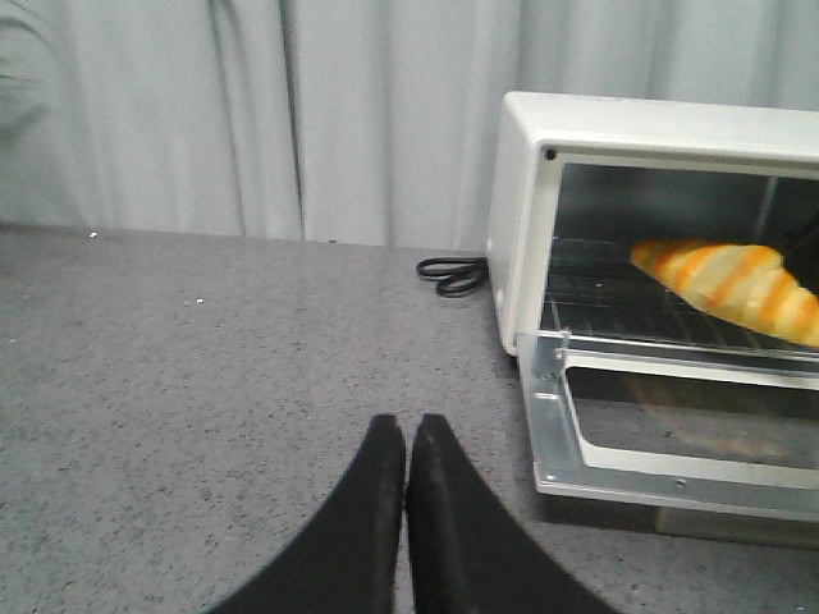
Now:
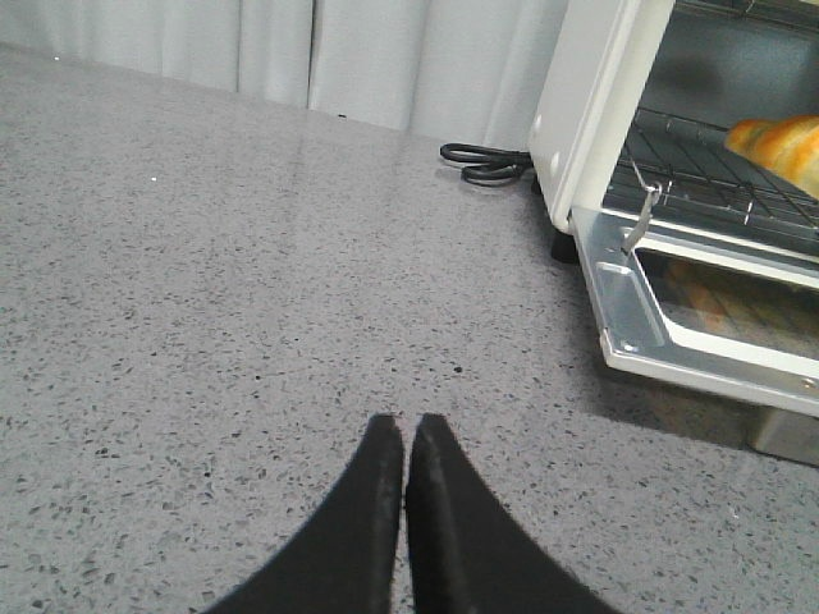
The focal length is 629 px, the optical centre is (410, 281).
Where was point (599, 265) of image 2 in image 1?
[534, 395]
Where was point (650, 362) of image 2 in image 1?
[566, 487]
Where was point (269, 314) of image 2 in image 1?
[299, 475]
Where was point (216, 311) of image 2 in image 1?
[262, 481]
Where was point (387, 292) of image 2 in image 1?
hidden
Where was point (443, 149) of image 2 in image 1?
[419, 266]
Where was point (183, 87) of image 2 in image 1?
[199, 242]
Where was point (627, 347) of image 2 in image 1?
[549, 476]
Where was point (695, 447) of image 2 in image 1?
[612, 536]
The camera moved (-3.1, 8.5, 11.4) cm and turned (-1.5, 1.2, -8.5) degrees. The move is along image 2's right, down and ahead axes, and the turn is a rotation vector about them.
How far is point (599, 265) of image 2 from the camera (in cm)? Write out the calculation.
In image 1: (534, 395)
Lens distortion: small
Without the rotation = (534, 395) rotated by (1.5, -1.2, 8.5) degrees = (503, 394)
Disparity in y = 394 - 265 = 129 px
Pixels from centre = 394 - 281 = 113 px
Depth = (focal length * move down - pixels from centre * move ahead) / disparity = (629 * 8.5 - 113 * 11.4) / 129 = (5346.5 - 1288.2) / 129 = 4058.3 / 129 = 31.5 cm
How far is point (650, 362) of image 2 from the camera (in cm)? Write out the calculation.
In image 1: (566, 487)
Lens distortion: small
Without the rotation = (566, 487) rotated by (1.5, -1.2, 8.5) degrees = (520, 488)
Disparity in x = 520 - 650 = -130 px
Pixels from centre = 520 - 410 = 110 px
Depth = (focal length * move right - pixels from centre * move ahead) / disparity = (629 * (-3.1) - 110 * 11.4) / (-130) = (-1949.9 - 1254) / (-130) = -3203.9 / (-130) = 24.6 cm
